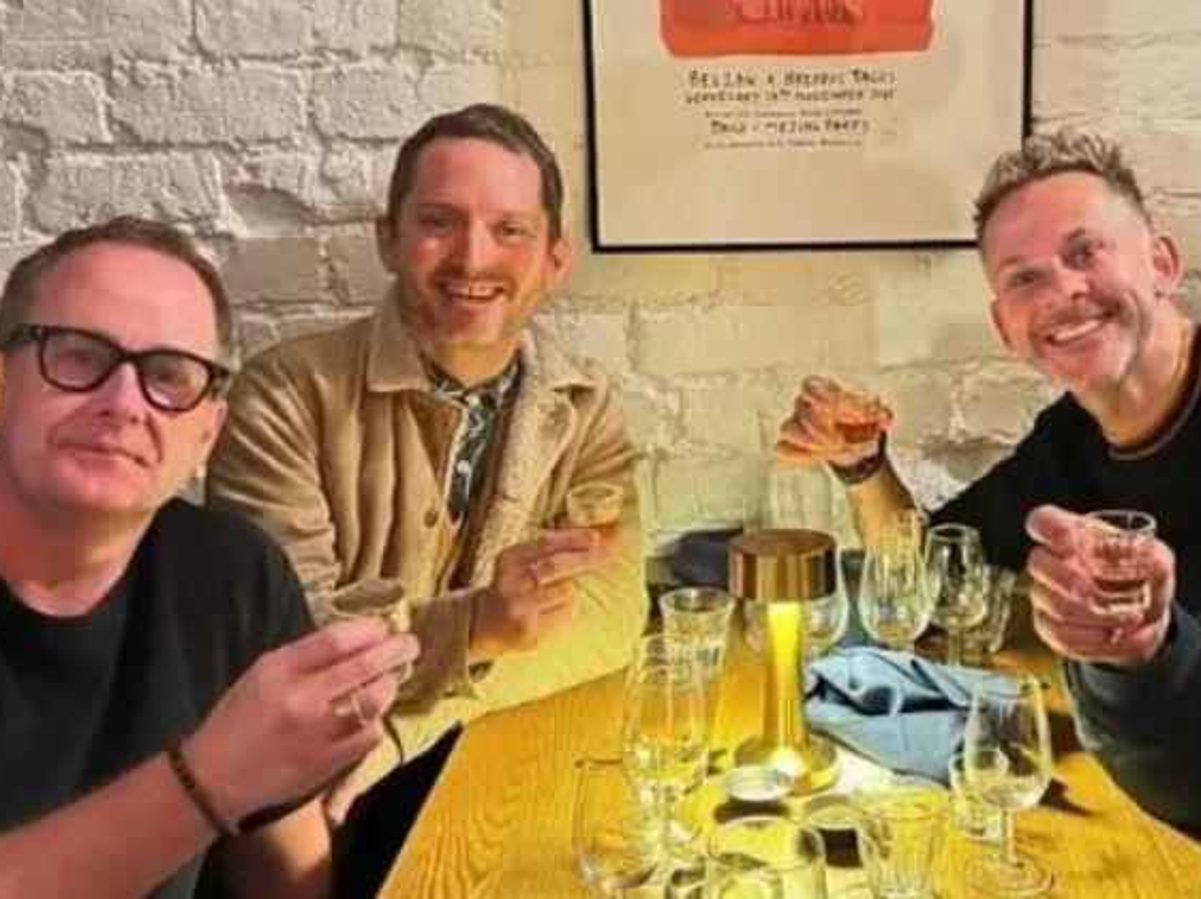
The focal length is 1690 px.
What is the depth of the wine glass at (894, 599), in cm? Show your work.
Edge pixels: (895, 534), (896, 649)
Actual size ≈ 12.0 cm
Size in pixels = √((896 − 895)² + (649 − 534)²) = 115 px
Depth = focal length × actual size ÷ size in pixels = 1690 × 12.0 ÷ 115 = 176.3 cm
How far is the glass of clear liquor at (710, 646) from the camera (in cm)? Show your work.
Edge pixels: (729, 594), (708, 753)
Actual size ≈ 15.8 cm
Size in pixels = √((729 − 708)² + (753 − 594)²) = 160 px
Depth = focal length × actual size ÷ size in pixels = 1690 × 15.8 ÷ 160 = 166.9 cm
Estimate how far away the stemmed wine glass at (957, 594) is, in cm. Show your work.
Edge pixels: (948, 524), (962, 662)
Actual size ≈ 15.0 cm
Size in pixels = √((962 − 948)² + (662 − 524)²) = 139 px
Depth = focal length × actual size ÷ size in pixels = 1690 × 15.0 ÷ 139 = 182.4 cm
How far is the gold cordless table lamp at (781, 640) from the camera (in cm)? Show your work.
Edge pixels: (794, 529), (793, 795)
Actual size ≈ 24.6 cm
Size in pixels = √((794 − 793)² + (795 − 529)²) = 266 px
Depth = focal length × actual size ÷ size in pixels = 1690 × 24.6 ÷ 266 = 156.3 cm
